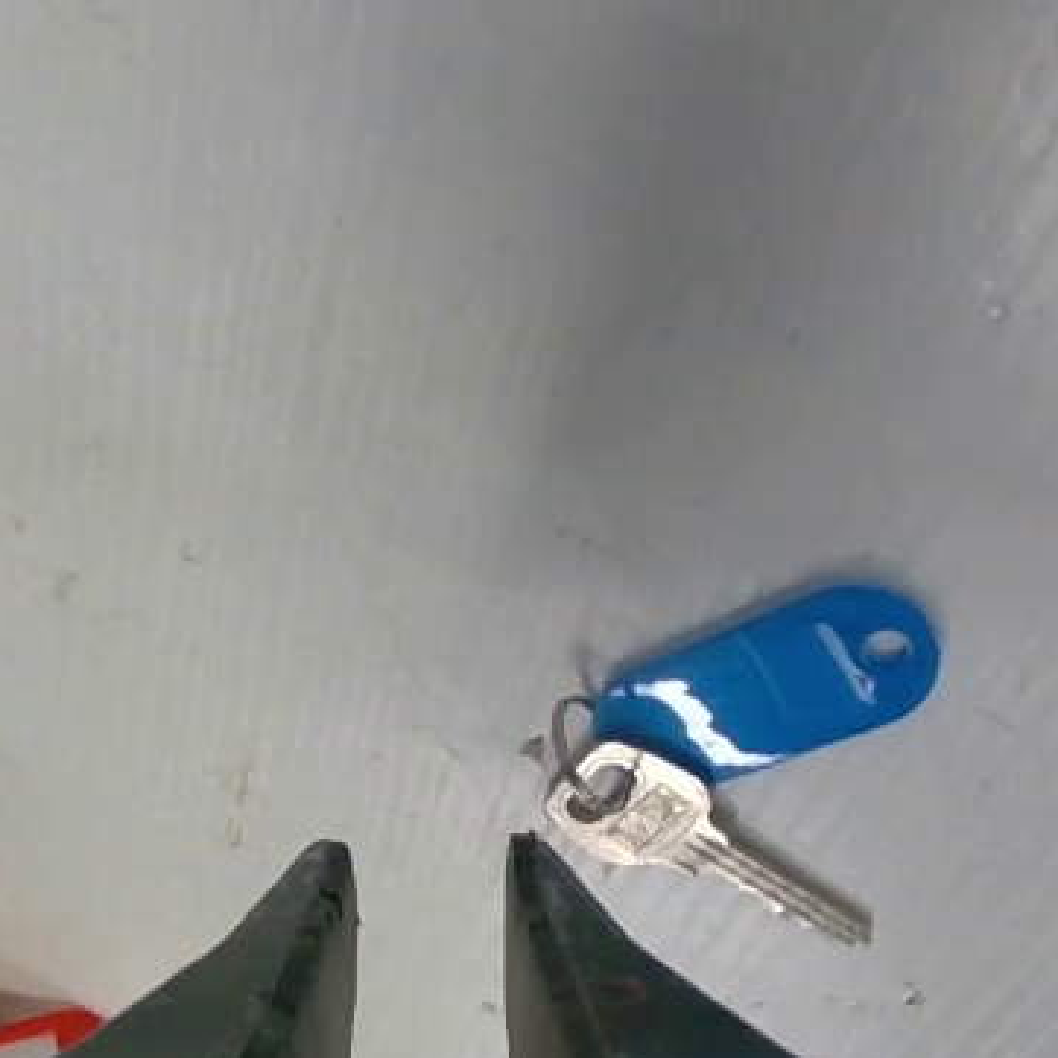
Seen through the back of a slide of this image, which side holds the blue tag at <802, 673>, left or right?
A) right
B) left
B)
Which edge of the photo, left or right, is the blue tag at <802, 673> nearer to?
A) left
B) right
B)
